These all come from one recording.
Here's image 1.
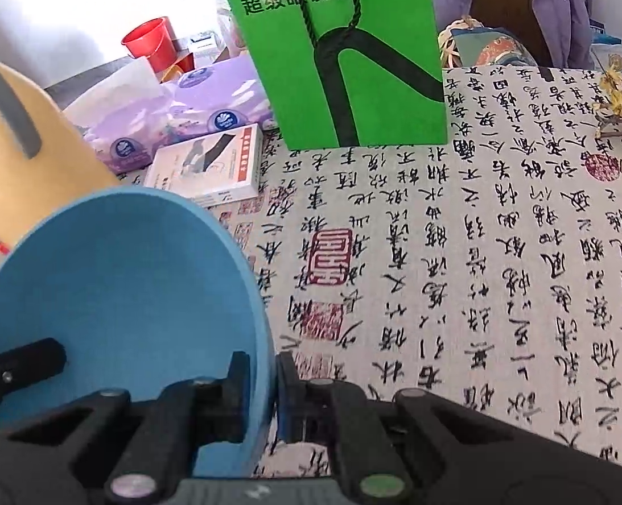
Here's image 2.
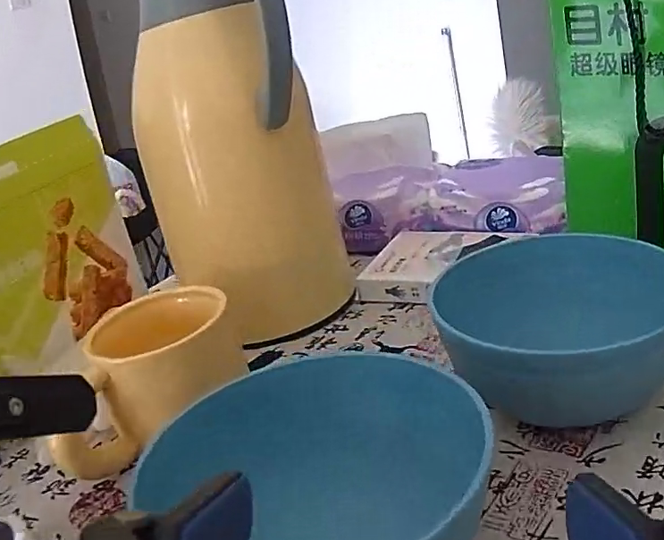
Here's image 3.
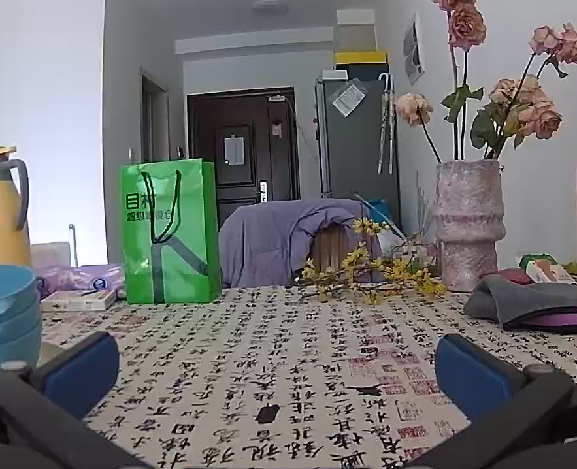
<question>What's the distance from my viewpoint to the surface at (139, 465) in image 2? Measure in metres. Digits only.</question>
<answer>0.264</answer>
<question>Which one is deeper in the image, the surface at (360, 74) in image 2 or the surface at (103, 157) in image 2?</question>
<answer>surface at (360, 74) in image 2</answer>
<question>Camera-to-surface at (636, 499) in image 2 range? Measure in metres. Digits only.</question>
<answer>0.277</answer>
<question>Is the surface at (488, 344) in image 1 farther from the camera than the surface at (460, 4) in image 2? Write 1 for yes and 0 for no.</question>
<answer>0</answer>
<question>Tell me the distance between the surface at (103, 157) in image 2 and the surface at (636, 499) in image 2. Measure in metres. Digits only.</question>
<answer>0.495</answer>
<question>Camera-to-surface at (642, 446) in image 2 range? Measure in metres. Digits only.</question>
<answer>0.309</answer>
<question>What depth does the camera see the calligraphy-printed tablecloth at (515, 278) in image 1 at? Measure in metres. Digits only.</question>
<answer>0.300</answer>
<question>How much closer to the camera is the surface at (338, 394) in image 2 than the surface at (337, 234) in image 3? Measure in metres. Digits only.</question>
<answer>1.220</answer>
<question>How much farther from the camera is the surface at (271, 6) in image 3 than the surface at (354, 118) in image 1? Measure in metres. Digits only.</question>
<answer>3.715</answer>
